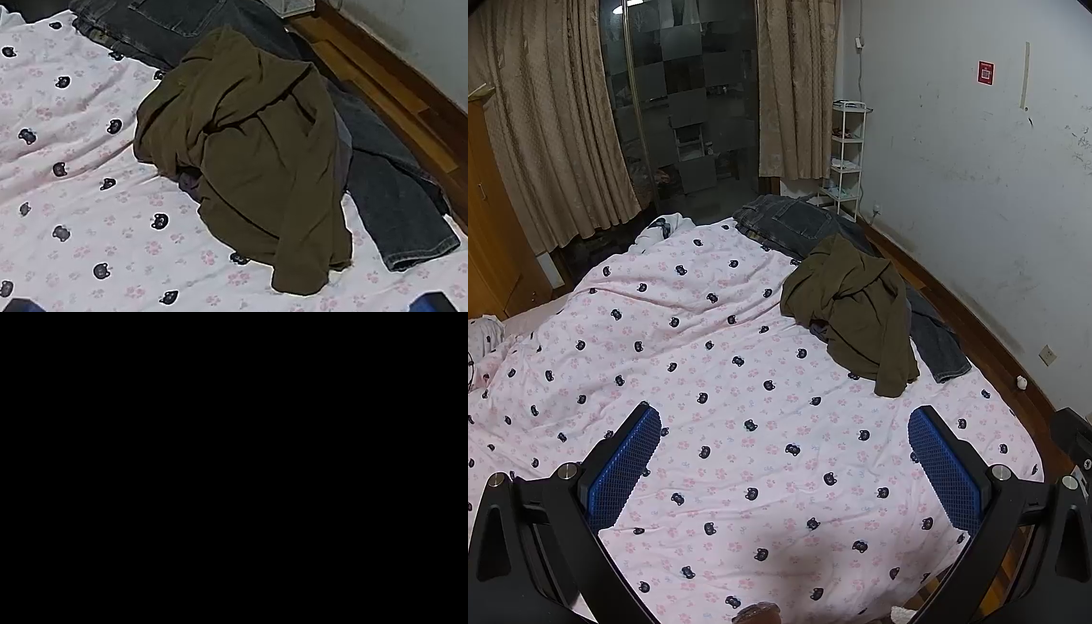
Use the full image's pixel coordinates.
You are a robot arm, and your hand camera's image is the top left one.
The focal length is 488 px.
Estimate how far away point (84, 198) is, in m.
0.88
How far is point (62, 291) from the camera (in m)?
0.75
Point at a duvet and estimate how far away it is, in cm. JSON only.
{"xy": [48, 203], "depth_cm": 87.8}
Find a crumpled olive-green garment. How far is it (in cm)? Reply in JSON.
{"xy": [256, 154], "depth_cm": 80.3}
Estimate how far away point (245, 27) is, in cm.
99.6
